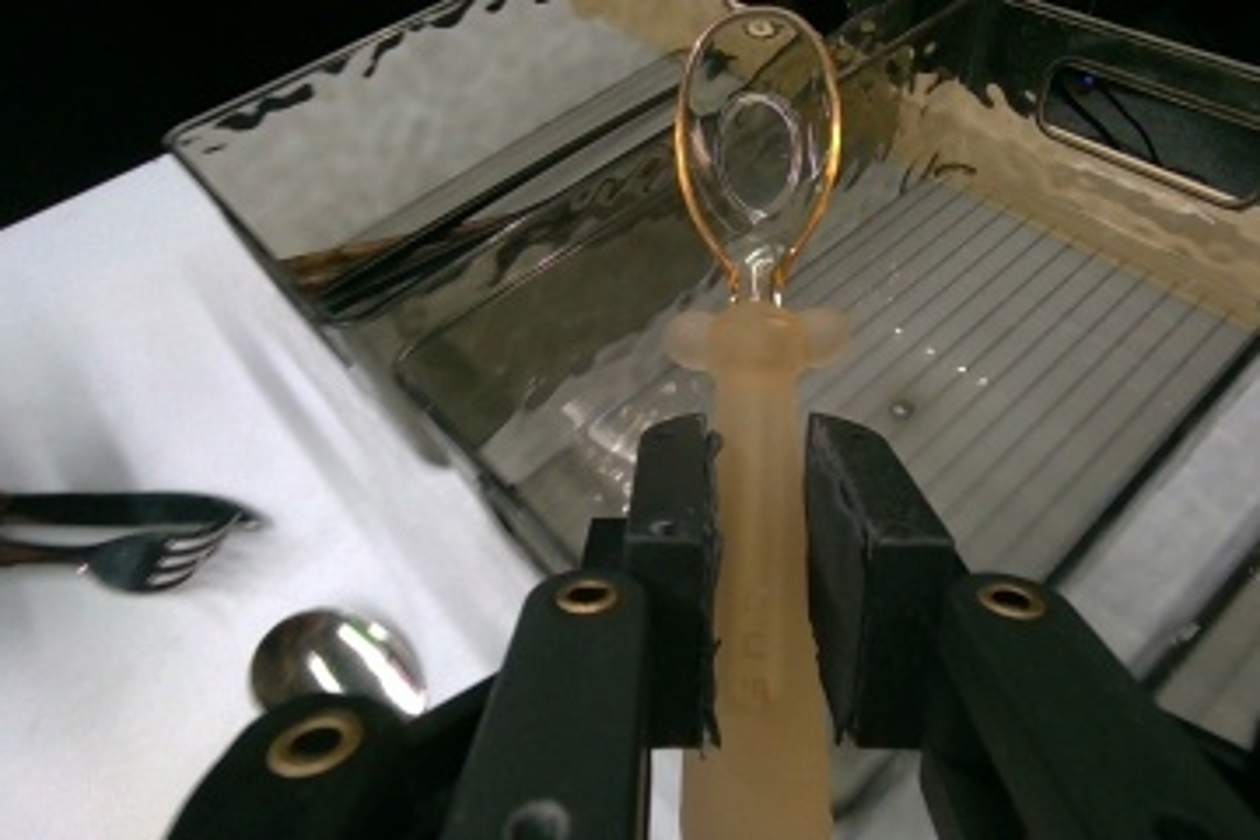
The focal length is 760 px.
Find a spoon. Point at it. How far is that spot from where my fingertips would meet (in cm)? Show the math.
Where the fingertips would meet: at (739, 464), depth ≈ 11.2 cm
Spoon: at (330, 652), depth ≈ 21.9 cm
Forward = object depth − fingertip depth = 21.9 − 11.2 = 10.7 cm
Right of the fingertips ≈ -10.9 cm
Down from the fingertips ≈ 6.1 cm
Total distance = √(forward² + right² + down²) = √(10.7² + (-10.9)² + 6.1²) = 16.4 cm
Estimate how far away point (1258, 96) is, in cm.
23.8
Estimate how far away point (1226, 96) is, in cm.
24.5
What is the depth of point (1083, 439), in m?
0.25
